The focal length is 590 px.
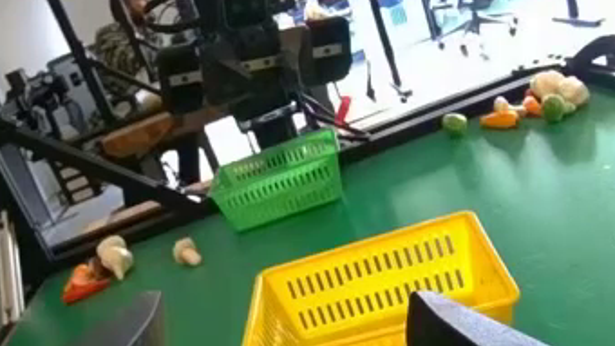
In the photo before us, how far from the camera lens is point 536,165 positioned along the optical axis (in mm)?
573

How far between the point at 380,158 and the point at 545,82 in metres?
0.20

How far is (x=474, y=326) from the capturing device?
0.09 m

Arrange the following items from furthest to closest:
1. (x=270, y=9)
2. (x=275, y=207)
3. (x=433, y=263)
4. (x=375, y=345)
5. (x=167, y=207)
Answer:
(x=167, y=207), (x=275, y=207), (x=270, y=9), (x=433, y=263), (x=375, y=345)

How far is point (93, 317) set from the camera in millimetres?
599

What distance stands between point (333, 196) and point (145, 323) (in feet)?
1.94

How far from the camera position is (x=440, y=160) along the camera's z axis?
2.224 ft

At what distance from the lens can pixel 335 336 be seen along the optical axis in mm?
407

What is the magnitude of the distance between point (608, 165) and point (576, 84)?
0.19 meters

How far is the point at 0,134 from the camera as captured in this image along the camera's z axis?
722 millimetres

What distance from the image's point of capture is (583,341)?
0.33 metres

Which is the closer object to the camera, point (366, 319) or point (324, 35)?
point (366, 319)

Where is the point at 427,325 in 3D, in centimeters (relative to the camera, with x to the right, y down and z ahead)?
(2.0, 2.6, 10.1)

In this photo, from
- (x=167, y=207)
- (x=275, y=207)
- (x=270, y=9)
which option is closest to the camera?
(x=270, y=9)

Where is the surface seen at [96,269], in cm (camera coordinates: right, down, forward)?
(-26.7, 12.1, 71.5)

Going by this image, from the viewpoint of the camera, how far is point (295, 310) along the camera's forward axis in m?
0.42

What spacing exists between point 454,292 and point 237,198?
1.069ft

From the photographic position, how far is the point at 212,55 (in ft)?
1.82

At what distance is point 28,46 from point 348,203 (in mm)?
3495

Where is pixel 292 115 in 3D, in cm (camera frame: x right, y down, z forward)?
(-2.1, -7.1, 75.0)

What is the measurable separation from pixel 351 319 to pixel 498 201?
0.19 m
